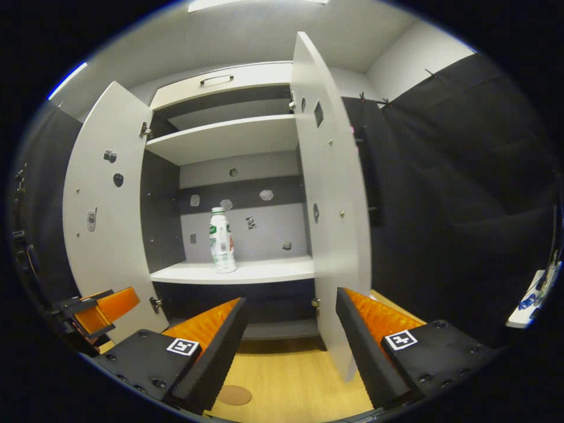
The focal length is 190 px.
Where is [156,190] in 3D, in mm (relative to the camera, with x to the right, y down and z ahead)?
(-423, -85, 529)

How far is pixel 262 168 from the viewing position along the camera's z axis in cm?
74.6

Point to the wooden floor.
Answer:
[290,382]

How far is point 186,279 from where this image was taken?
0.434m

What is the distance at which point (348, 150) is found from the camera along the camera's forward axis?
0.581ft

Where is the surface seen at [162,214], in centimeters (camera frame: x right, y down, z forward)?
(-42.0, 1.0, 56.4)

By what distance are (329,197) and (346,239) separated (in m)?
0.079

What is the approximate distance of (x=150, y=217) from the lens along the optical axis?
19.02 inches

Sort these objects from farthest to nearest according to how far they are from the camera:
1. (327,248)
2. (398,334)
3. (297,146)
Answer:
(297,146) → (327,248) → (398,334)

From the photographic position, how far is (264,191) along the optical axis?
74.5 centimetres

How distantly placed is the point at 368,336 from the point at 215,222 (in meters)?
0.497

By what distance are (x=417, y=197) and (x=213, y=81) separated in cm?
111.1

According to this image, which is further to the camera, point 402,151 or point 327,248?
point 402,151

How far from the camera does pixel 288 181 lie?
0.750 m

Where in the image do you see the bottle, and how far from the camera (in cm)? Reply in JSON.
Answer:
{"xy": [221, 240], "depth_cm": 51.0}

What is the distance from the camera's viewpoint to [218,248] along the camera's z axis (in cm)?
50.9

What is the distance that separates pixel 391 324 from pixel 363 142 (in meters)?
1.124

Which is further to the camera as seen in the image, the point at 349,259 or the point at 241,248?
the point at 241,248

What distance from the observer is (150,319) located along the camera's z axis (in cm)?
35.1
